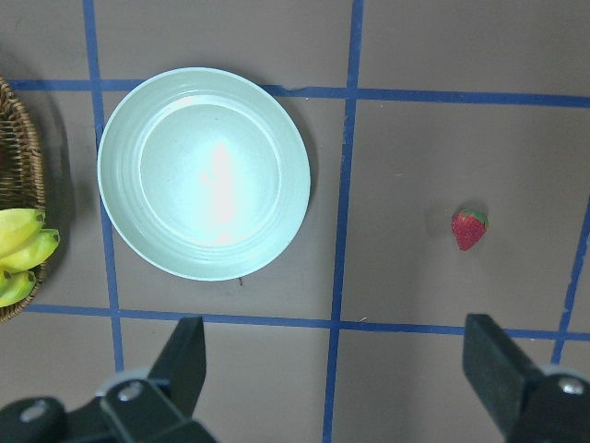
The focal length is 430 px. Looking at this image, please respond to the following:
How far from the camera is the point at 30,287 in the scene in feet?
1.303

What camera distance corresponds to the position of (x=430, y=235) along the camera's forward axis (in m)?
0.430

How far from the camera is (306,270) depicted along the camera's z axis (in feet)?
1.463

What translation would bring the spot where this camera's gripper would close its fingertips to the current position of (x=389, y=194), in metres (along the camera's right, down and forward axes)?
(0.073, -0.064, 0.261)

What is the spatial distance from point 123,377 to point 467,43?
49.2 cm

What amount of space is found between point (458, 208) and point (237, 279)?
0.769 ft

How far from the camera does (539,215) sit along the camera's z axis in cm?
42.0

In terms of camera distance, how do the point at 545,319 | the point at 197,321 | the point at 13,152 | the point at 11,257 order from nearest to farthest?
the point at 197,321, the point at 11,257, the point at 13,152, the point at 545,319

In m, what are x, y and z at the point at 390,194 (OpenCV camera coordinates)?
(0.086, -0.025, 0.420)

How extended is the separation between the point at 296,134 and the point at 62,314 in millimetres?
326

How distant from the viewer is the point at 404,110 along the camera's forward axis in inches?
15.66

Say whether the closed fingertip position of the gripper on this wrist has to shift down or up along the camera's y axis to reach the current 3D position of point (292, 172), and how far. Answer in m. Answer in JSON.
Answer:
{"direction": "up", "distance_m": 0.083}

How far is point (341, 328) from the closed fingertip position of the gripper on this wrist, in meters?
0.315

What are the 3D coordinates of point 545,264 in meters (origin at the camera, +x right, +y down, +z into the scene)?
(0.245, 0.045, 0.434)

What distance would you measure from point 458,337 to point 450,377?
0.167 ft

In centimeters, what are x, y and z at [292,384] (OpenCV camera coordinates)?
(-1.1, 18.5, 48.5)

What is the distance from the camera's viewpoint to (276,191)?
415 millimetres

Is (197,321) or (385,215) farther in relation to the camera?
(385,215)

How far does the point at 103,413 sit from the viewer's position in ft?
0.306

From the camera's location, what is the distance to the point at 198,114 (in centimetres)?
40.1

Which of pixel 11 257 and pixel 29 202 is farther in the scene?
pixel 29 202

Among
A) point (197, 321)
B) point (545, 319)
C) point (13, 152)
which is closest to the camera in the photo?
point (197, 321)

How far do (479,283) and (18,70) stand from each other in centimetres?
49.3

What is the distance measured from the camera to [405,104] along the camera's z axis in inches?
15.61

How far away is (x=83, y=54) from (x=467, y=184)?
37.9cm

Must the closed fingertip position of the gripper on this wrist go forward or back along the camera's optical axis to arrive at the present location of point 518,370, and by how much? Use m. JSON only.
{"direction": "back", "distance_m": 0.051}
